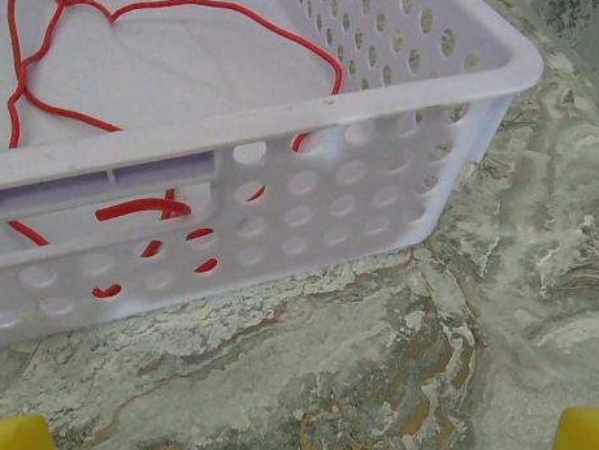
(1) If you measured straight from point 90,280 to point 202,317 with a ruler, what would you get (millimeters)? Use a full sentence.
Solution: Measured in 3D, the distance from point 90,280 to point 202,317 is 43 millimeters.
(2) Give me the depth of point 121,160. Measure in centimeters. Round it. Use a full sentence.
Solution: Along the camera's viewing axis, point 121,160 is 10 centimeters out.
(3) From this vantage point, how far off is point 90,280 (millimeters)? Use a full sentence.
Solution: The range from the camera to point 90,280 is 142 millimeters.
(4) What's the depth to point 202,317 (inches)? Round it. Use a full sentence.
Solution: Measured from the camera, point 202,317 is 7 inches away.
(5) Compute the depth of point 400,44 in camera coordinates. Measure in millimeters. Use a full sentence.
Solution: Point 400,44 is at a depth of 197 millimeters.
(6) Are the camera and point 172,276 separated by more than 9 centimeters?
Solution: Yes
